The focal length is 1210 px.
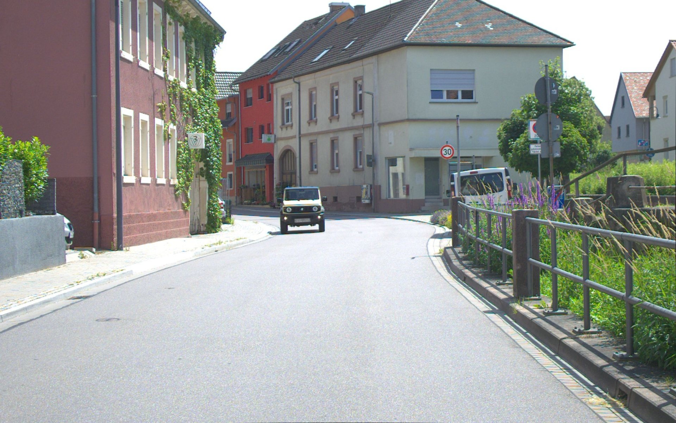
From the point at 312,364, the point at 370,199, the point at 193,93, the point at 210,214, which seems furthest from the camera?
the point at 370,199

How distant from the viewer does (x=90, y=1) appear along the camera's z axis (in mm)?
28923

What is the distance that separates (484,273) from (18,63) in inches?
565

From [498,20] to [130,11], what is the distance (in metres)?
37.7

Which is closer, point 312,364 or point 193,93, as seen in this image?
point 312,364

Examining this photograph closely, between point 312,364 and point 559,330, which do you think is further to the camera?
point 559,330

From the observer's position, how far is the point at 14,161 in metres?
20.1

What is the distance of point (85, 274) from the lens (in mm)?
20562

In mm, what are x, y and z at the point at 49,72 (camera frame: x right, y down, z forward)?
(-6839, -3191, 28820)

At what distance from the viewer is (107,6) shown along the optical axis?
95.0 feet

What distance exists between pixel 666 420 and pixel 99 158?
22821 mm

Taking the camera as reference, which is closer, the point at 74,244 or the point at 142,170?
the point at 74,244

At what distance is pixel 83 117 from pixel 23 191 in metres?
8.24

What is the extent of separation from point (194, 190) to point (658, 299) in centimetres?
3008

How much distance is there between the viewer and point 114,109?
2906cm

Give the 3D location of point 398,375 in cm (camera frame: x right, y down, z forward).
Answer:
(51, 136, 984)

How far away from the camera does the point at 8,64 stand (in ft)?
94.0

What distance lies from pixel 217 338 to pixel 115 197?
17.5 meters

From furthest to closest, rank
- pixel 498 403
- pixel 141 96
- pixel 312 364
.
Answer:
pixel 141 96
pixel 312 364
pixel 498 403

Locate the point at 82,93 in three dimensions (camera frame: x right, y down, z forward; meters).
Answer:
(-6.06, -2.69, 28.93)

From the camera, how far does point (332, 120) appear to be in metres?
73.4

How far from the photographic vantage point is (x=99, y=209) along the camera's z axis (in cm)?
2903

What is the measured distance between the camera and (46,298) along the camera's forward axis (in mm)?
16107
